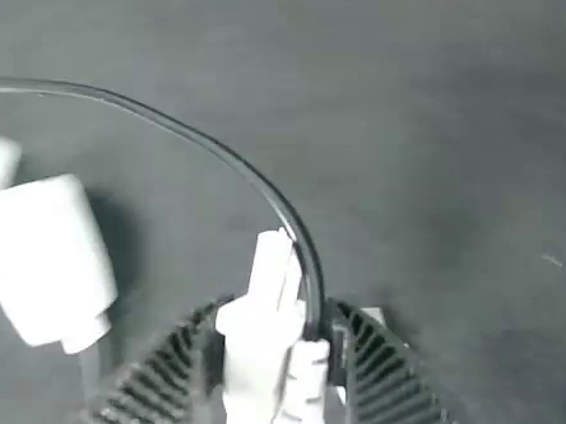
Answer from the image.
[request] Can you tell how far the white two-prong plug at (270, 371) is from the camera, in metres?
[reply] ~0.115 metres
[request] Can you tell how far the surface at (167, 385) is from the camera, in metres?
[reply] ~0.095 metres
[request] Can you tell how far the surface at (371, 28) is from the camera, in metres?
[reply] ~0.193 metres
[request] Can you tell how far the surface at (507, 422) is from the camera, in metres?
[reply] ~0.186 metres
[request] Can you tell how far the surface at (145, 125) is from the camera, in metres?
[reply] ~0.210 metres
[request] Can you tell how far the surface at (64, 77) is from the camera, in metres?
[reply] ~0.217 metres
